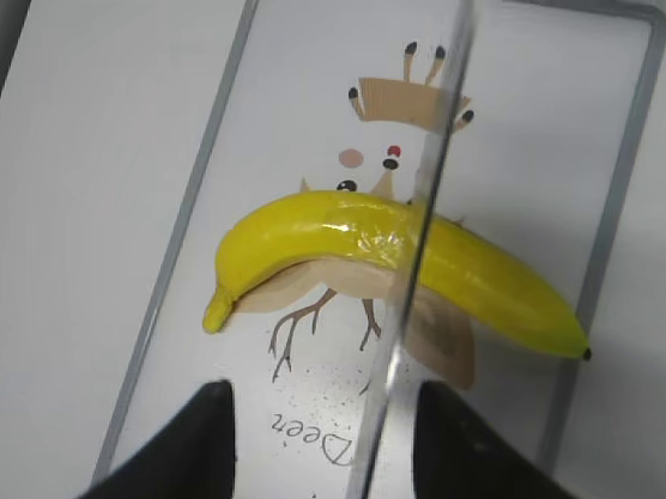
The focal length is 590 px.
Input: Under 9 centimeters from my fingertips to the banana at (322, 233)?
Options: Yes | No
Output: No
